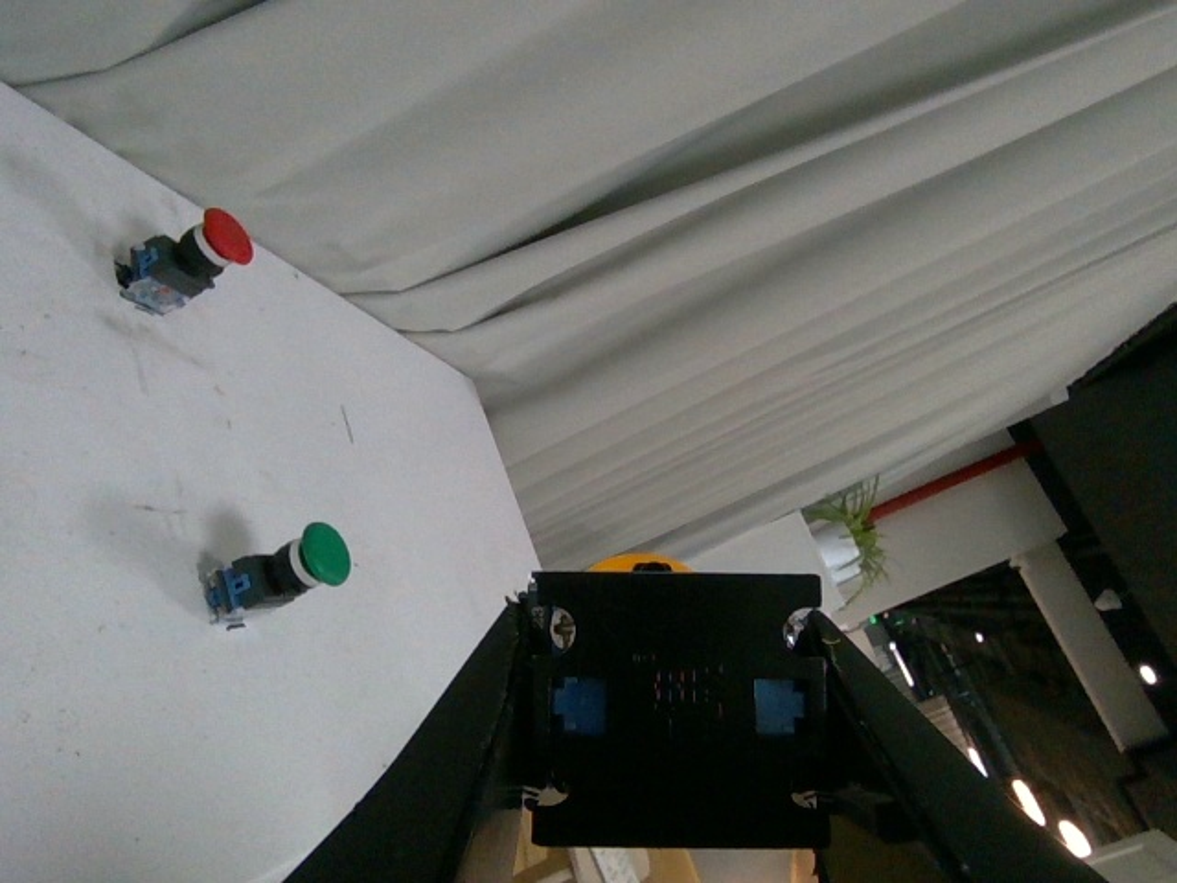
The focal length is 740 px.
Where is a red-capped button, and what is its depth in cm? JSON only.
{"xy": [227, 234], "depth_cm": 45.1}
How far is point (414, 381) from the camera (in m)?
0.835
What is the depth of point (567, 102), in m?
0.574
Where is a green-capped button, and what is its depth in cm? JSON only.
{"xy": [324, 552], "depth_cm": 40.7}
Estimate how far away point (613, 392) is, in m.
1.111
